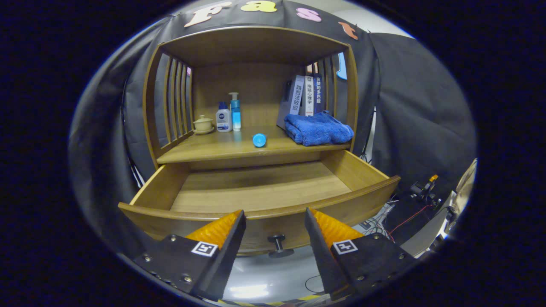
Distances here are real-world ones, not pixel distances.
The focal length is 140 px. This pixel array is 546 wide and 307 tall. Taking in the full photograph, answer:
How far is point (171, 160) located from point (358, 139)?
1.12 metres

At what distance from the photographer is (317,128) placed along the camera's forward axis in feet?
1.08

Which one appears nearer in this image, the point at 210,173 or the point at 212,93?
the point at 210,173

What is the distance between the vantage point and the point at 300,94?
45.5 cm

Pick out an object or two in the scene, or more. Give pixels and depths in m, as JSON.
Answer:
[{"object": "folded blue towel", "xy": [318, 129], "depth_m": 0.328}, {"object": "saucer", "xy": [204, 132], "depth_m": 0.480}, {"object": "wooden drawer", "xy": [264, 189], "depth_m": 0.352}, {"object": "blue pump bottle", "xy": [235, 111], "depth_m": 0.507}, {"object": "countertop", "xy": [213, 149], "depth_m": 0.324}]

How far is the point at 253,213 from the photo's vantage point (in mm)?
141

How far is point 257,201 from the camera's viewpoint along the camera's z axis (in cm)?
30.9

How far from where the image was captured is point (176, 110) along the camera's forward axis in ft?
1.16

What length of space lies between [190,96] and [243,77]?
0.25 meters

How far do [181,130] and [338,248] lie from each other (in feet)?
1.75

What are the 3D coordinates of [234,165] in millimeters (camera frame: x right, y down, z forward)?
(-136, 25, 447)

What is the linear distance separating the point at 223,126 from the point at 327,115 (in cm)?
39.0

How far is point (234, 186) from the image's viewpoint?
360 millimetres

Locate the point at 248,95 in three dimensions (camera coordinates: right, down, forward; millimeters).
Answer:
(-121, -326, 555)

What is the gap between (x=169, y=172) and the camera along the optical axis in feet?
0.90

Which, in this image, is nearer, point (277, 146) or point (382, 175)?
point (382, 175)

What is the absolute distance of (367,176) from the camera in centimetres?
28.9

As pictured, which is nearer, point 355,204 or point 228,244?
point 228,244
